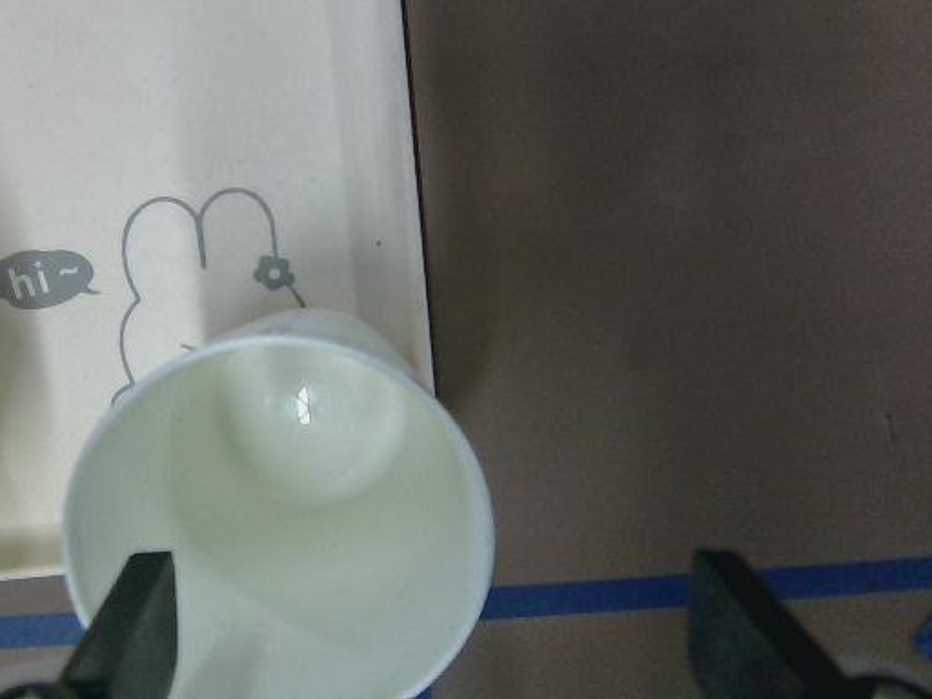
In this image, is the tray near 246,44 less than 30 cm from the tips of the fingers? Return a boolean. True
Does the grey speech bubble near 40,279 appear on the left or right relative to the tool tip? left
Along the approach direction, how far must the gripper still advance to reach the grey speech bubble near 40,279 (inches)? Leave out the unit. 2.9
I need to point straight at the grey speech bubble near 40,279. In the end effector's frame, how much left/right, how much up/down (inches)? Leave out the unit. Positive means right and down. [-4.1, -1.8]
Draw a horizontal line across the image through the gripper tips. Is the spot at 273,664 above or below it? Below
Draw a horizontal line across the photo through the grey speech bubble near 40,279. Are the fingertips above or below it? Below
